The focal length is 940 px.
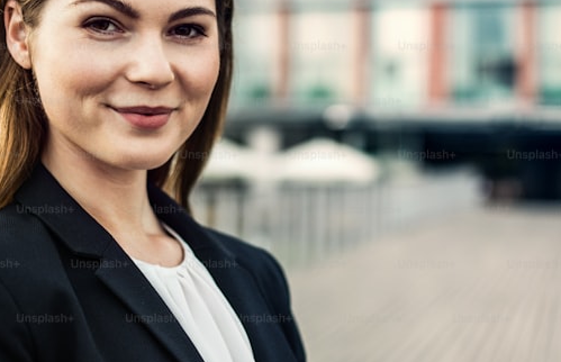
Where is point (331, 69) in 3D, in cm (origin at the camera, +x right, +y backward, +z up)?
(210, -3897, 467)

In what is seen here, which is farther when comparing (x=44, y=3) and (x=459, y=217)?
(x=459, y=217)

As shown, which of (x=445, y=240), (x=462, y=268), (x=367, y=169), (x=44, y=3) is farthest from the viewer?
(x=367, y=169)

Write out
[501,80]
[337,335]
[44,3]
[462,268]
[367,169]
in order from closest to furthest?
[44,3] < [337,335] < [462,268] < [367,169] < [501,80]

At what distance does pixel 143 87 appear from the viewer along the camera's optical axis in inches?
58.2

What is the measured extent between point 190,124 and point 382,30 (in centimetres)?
3764

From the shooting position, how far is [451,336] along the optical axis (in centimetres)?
935

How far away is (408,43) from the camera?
1483 inches

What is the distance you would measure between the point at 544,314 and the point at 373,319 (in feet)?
6.96

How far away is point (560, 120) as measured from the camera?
3655 cm

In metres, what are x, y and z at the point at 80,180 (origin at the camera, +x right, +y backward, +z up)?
(-0.34, -1.58, 0.00)

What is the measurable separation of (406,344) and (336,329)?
837mm

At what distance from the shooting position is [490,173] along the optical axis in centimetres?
4168

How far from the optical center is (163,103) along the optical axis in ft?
4.98

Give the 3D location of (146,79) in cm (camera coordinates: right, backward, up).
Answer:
(-21, -146, 16)

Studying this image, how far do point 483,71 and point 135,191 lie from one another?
3682cm

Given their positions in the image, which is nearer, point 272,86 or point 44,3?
point 44,3

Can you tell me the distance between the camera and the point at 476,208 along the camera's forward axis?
3525 cm

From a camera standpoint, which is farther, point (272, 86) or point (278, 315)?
point (272, 86)

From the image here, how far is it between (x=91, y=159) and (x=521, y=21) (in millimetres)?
37256

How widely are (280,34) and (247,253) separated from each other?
38.3 metres

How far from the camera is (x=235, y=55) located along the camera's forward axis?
80.1 inches

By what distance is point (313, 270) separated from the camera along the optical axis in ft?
45.1
